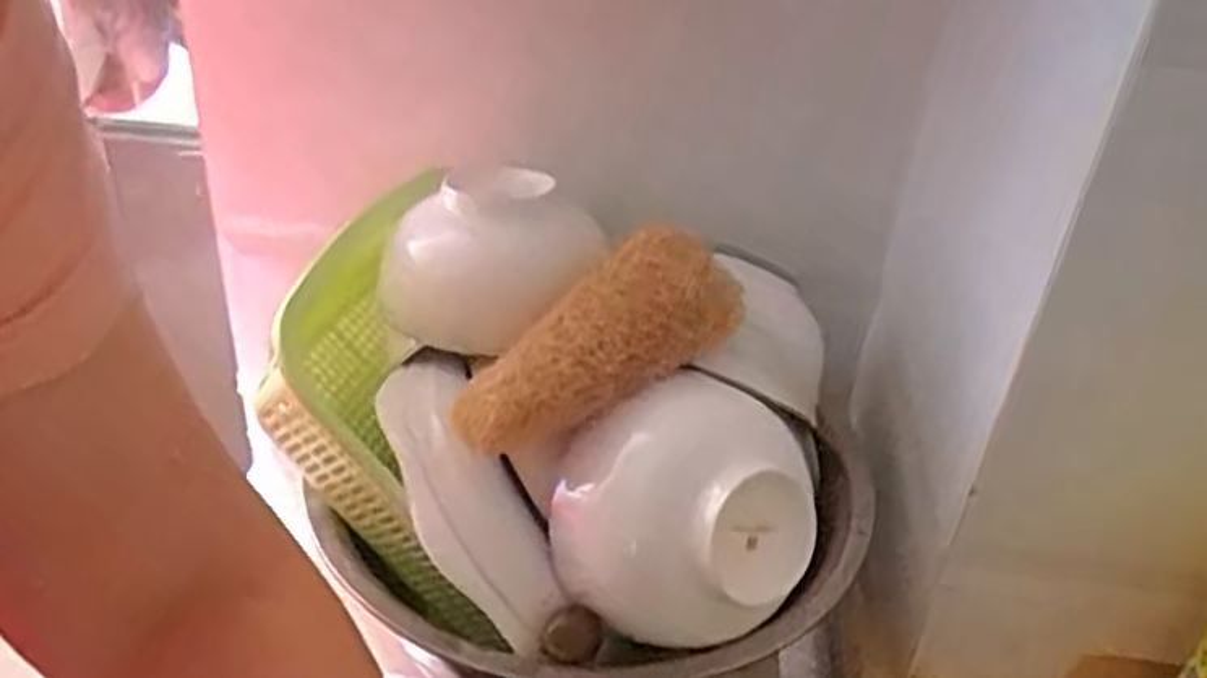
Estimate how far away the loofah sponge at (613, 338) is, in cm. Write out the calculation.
Opposite edges: (476, 450), (703, 243)
Physical size ~ 13.8 cm
Size in the image = sqrt((703 - 476)**2 + (450 - 243)**2) = 307 px
Focal length ~ 1050 px
Depth = focal length * physical size / size in the image = 1050 * 13.8 / 307 = 47.2 cm
